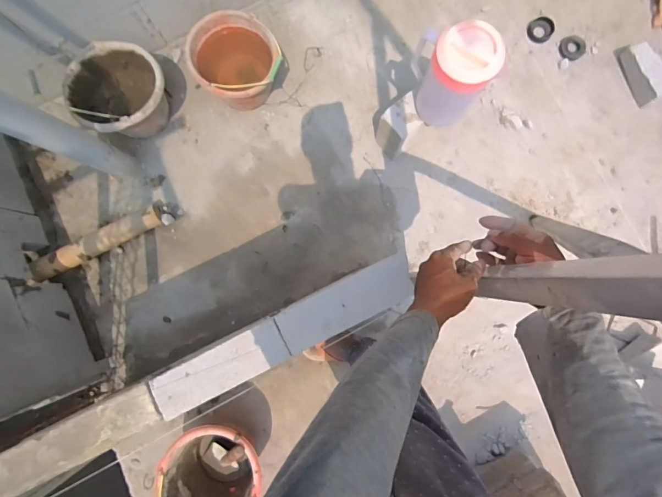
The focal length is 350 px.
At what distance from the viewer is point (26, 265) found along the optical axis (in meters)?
1.12

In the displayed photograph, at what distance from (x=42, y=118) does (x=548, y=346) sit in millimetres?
1271

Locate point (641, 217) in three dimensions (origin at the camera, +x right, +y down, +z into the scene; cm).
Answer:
(110.8, -11.1, 125.7)

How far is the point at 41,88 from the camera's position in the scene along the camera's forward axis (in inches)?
40.50

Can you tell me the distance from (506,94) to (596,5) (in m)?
0.53

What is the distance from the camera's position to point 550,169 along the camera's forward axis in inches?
49.84

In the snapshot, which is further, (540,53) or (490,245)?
(540,53)

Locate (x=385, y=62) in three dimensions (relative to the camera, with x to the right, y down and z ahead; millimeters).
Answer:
(202, -691, 1313)

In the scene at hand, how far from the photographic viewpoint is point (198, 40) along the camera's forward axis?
1.14m

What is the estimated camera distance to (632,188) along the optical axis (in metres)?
1.26

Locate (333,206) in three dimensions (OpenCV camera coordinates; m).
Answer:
(0.009, -0.151, 1.267)

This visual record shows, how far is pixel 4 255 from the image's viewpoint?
104.7 centimetres

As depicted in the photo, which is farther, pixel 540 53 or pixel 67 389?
pixel 540 53

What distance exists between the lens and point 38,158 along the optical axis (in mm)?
1319

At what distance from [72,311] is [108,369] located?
0.23 metres

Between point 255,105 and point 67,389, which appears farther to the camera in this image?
point 255,105

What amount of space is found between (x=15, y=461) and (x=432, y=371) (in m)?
1.05

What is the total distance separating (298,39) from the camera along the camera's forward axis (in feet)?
4.39

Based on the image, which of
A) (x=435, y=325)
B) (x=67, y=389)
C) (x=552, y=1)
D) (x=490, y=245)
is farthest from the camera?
(x=552, y=1)

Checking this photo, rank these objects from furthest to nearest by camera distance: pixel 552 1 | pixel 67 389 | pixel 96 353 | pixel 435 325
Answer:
1. pixel 552 1
2. pixel 96 353
3. pixel 67 389
4. pixel 435 325

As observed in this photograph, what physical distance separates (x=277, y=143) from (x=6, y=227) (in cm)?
88.7

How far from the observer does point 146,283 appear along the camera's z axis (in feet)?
4.09

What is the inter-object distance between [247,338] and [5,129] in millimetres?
840
